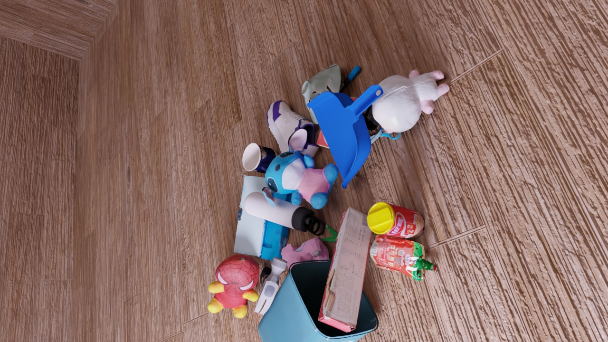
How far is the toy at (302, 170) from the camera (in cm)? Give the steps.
Opposite edges: (273, 159), (327, 201)
Real size parallel to the image plane ≈ 18.2 cm
Size in the image = √((327 - 273)² + (201 - 159)²) = 68 px
Focal length ≈ 440 px
Depth = focal length · real size / size in the image = 440 · 18.2 / 68 = 117.8 cm
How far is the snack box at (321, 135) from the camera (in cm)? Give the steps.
Opposite edges: (351, 96), (323, 147)
Real size parallel to the image plane ≈ 15.3 cm
Size in the image = √((351 - 323)² + (147 - 96)²) = 58 px
Depth = focal length · real size / size in the image = 440 · 15.3 / 58 = 116.1 cm
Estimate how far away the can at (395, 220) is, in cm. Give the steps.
Opposite edges: (366, 216), (424, 225)
Real size parallel to the image plane ≈ 12.5 cm
Size in the image = √((424 - 366)² + (225 - 216)²) = 59 px
Depth = focal length · real size / size in the image = 440 · 12.5 / 59 = 93.2 cm
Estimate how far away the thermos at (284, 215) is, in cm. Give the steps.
Opposite edges: (245, 198), (324, 224)
Real size parallel to the image plane ≈ 23.0 cm
Size in the image = √((324 - 245)² + (224 - 198)²) = 83 px
Depth = focal length · real size / size in the image = 440 · 23.0 / 83 = 121.9 cm
